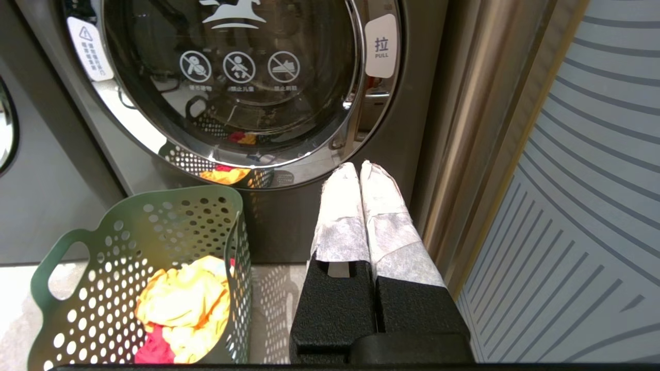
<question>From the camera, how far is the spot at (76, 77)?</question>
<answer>54.9 cm</answer>
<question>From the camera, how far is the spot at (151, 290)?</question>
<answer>71.0 cm</answer>
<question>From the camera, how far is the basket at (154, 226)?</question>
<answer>70.5 cm</answer>
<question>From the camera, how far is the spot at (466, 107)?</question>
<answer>54.3 cm</answer>
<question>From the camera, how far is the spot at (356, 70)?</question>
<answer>52.5 cm</answer>
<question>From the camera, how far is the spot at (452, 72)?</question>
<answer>55.4 cm</answer>
